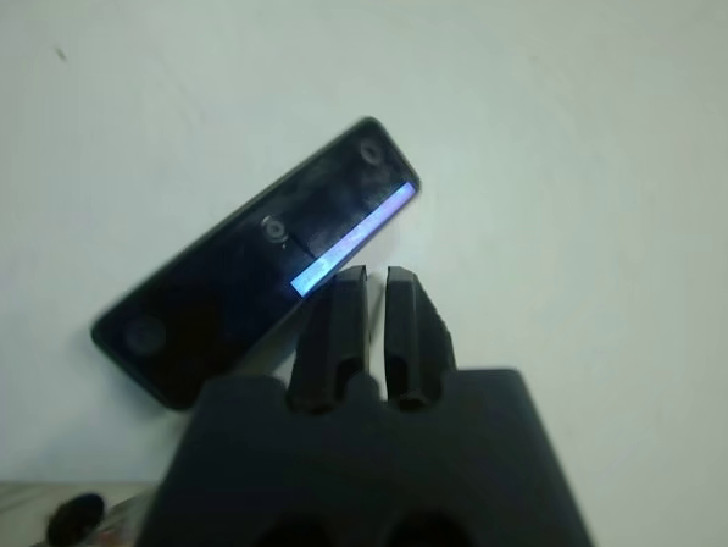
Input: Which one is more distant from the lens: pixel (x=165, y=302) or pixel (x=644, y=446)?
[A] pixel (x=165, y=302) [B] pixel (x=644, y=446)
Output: B
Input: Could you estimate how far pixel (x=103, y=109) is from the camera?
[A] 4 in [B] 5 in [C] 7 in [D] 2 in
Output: A
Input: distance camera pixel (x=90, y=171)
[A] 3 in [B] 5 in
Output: A
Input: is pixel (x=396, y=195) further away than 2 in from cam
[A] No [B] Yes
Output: B
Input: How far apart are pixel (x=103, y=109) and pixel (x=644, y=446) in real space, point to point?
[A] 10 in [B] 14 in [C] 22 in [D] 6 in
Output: A
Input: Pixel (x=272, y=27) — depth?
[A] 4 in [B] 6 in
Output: A
